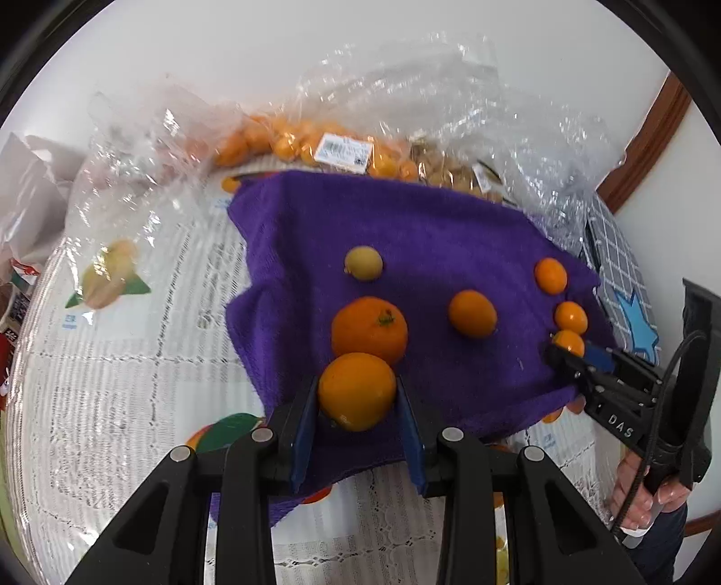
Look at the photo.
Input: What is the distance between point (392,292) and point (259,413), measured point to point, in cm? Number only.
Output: 12.1
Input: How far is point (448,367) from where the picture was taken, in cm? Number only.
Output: 17.5
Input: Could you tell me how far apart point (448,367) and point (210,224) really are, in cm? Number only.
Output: 21.5
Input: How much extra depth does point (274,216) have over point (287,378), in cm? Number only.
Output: 4.9
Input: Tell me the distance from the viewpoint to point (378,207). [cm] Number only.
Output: 23.1
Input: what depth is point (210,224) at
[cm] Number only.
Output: 20.0
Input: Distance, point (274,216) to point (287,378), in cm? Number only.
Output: 10.8
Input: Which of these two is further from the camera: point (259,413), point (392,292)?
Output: point (392,292)
